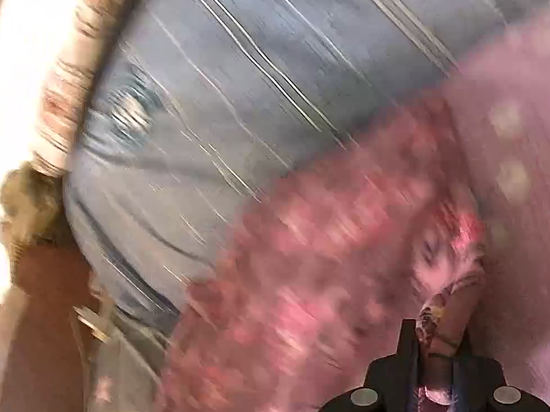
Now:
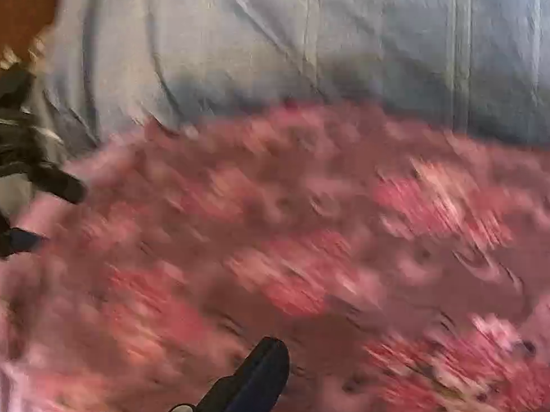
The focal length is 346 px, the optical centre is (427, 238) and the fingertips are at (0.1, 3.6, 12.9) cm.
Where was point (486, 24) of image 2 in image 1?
[293, 65]
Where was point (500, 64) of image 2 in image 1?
[324, 81]
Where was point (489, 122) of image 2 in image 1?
[356, 117]
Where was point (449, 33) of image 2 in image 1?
[281, 95]
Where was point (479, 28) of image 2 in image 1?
[292, 72]
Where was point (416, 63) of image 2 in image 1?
[285, 127]
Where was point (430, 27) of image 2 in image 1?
[267, 101]
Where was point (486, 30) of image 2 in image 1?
[296, 69]
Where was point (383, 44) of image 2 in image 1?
[257, 134]
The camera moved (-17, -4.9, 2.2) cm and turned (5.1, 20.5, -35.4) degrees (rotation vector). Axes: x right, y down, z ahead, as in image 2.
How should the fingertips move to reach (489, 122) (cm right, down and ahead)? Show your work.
Match in image 1: (356, 117)
Lens distortion: small
Without the rotation = (356, 117) rotated by (-5.1, -20.5, 35.4) degrees = (310, 80)
Shift in x = 310 − 489 = -179 px
Pixels from centre = 310 − 427 = -117 px
Depth = (focal length × move right − pixels from centre × move ahead) ÷ shift = (346 × (-17) − (-117) × 2.2) ÷ (-179) = (-5882 − (-257.4)) ÷ (-179) = -5624.6 ÷ (-179) = 31.4 cm
Right of the camera ≈ 5.9 cm
Down from the camera ≈ -11.1 cm
From the fingertips = (right, down, depth) − fingertips = (5.9, -11.1, 31.4) − (0.1, 3.6, 12.9) = (5.8, -14.7, 18.5) cm
Between the fingers? no
